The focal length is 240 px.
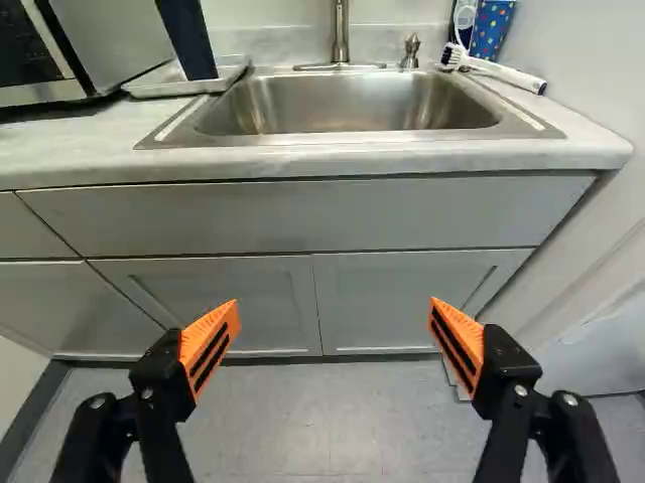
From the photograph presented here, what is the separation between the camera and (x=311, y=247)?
18.39 inches

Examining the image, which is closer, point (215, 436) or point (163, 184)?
point (163, 184)

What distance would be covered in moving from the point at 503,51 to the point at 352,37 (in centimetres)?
40.1

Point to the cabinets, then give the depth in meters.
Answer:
(309, 294), 0.615 meters

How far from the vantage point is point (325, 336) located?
32.08 inches

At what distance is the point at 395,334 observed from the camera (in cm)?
81.2

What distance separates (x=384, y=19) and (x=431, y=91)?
265 millimetres

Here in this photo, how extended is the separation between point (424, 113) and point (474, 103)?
218mm

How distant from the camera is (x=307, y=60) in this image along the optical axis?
2.350 feet

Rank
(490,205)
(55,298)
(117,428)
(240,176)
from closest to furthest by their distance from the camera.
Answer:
(117,428), (240,176), (490,205), (55,298)

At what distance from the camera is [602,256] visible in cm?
38.6

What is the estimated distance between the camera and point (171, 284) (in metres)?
0.557

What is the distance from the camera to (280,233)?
438 millimetres

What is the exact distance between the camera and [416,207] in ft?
1.307

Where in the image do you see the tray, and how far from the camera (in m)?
(150, 89), 0.497 m

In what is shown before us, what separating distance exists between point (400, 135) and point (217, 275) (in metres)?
0.455

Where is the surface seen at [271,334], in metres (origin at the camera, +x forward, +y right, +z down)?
(0.800, -0.200, 0.274)

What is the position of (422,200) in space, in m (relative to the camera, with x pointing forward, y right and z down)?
(0.387, 0.146, -0.083)

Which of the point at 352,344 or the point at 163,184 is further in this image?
the point at 352,344
